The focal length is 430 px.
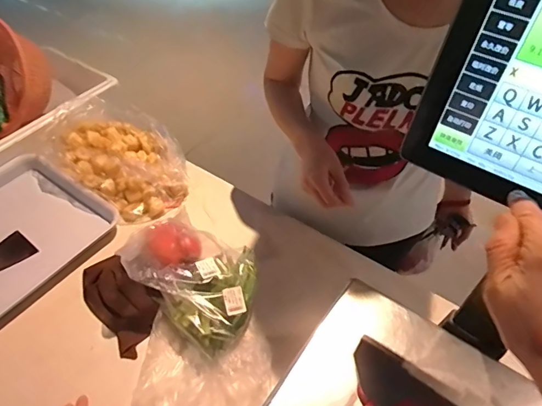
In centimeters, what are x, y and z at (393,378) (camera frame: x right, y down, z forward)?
(14.0, 20.2, 49.2)

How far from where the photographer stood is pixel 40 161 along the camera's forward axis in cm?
88.3

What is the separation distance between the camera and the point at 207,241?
74.3 centimetres

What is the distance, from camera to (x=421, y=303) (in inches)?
29.26

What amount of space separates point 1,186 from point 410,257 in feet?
3.04

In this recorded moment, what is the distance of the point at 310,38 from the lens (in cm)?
69.4

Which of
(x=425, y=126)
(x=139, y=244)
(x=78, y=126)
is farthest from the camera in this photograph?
(x=78, y=126)

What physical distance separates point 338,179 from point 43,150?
0.64 m

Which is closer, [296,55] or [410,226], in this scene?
[296,55]

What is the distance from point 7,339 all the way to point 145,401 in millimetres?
257

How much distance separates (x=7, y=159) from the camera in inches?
34.63

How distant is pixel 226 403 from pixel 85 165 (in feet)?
1.78

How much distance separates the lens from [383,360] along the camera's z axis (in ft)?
1.66

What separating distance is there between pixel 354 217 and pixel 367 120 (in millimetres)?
210

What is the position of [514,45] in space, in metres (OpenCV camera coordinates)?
(0.194, -0.126, 0.342)

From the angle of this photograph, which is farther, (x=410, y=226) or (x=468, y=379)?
(x=410, y=226)

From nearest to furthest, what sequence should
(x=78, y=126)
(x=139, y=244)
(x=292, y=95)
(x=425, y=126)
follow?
(x=425, y=126)
(x=139, y=244)
(x=292, y=95)
(x=78, y=126)

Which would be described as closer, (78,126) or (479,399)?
(479,399)

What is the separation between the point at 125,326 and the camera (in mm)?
687

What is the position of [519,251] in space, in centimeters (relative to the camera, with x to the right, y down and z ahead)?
(16.4, 3.2, 28.3)

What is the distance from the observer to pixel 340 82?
0.68 metres

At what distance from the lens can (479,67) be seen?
0.36 m

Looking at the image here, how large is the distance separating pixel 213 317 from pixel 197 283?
0.191 ft
